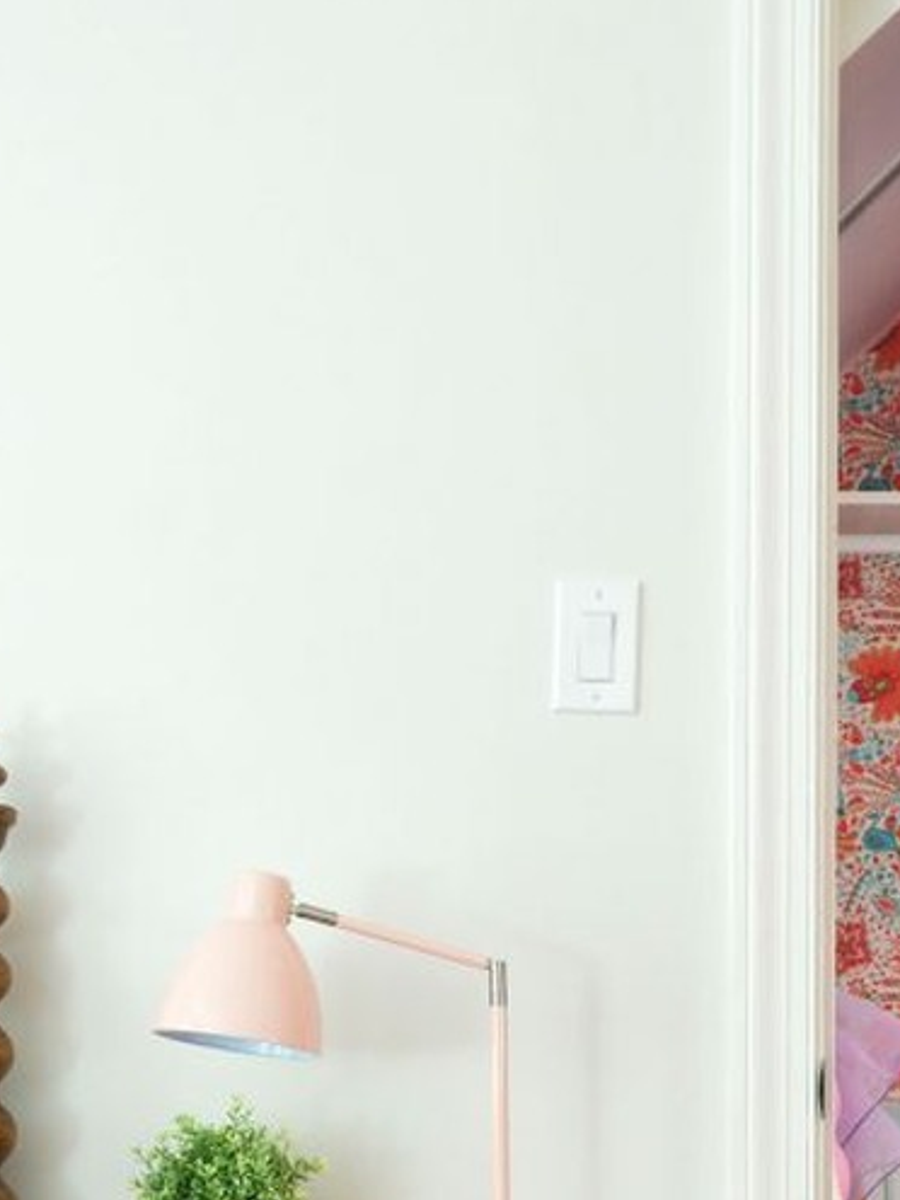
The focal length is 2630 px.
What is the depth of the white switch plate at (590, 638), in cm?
252.5
